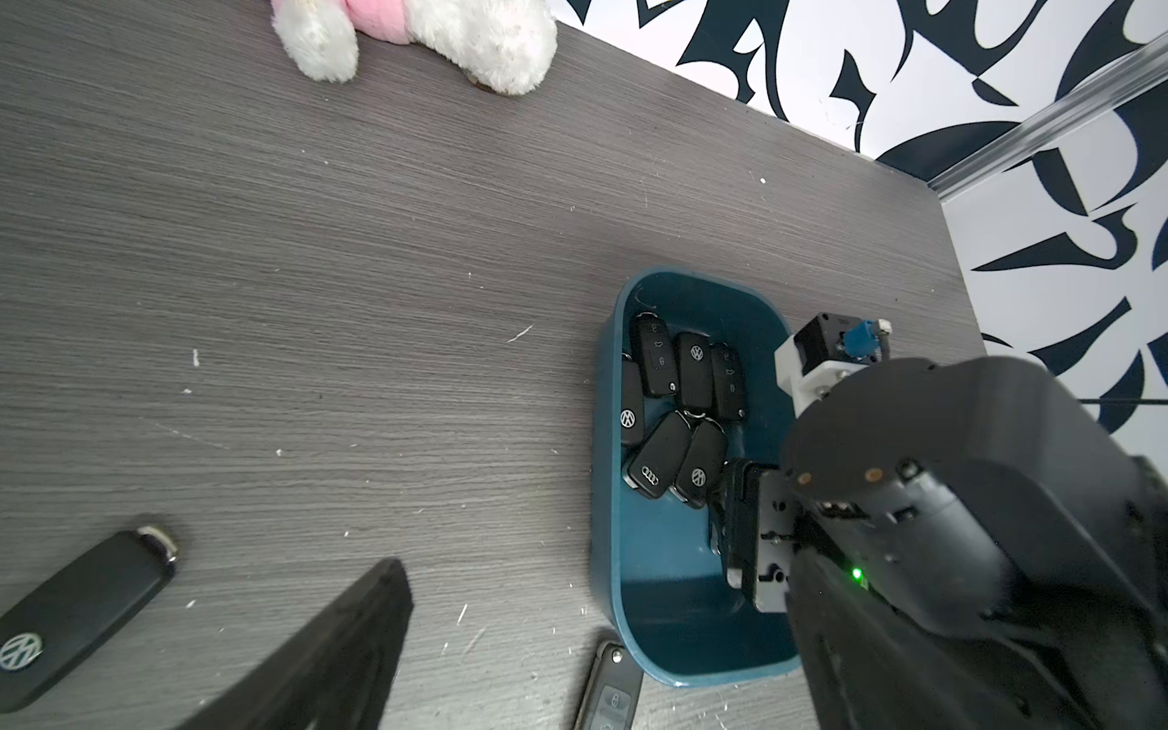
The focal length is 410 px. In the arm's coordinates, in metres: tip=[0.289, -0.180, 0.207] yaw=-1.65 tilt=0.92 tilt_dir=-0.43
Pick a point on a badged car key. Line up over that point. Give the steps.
Badged car key: pixel (699, 472)
Where the gripper would land: (469, 547)
Gap right in the picture ≈ 0.165 m
Gap up in the picture ≈ 0.047 m
Picture right, in the arm's axes = (cos(yaw), sin(yaw)) = (cos(-1.65), sin(-1.65)) = (-0.079, -0.997)
Picture up, in the arm's axes = (-sin(yaw), cos(yaw)) = (0.997, -0.079)
Move = gap right × picture right + gap up × picture up = 0.165 × (-0.079, -0.997) + 0.047 × (0.997, -0.079) = (0.034, -0.168) m
Target = tip + move = (0.289, -0.180) + (0.034, -0.168) = (0.323, -0.348) m
Length of the move = √(0.034² + (-0.168)²) = 0.171 m
Lined up before the move (within 0.02 m)? 0.171 ≥ 0.02, so no
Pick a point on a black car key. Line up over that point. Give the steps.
Black car key: pixel (651, 469)
Where the gripper would land: (469, 547)
Gap right in the picture ≈ 0.120 m
Gap up in the picture ≈ 0.048 m
Picture right, in the arm's axes = (cos(yaw), sin(yaw)) = (cos(-1.65), sin(-1.65)) = (-0.079, -0.997)
Picture up, in the arm's axes = (-sin(yaw), cos(yaw)) = (0.997, -0.079)
Move = gap right × picture right + gap up × picture up = 0.120 × (-0.079, -0.997) + 0.048 × (0.997, -0.079) = (0.038, -0.123) m
Target = tip + move = (0.289, -0.180) + (0.038, -0.123) = (0.327, -0.303) m
Length of the move = √(0.038² + (-0.123)²) = 0.129 m
Lined up before the move (within 0.02 m)? 0.129 ≥ 0.02, so no
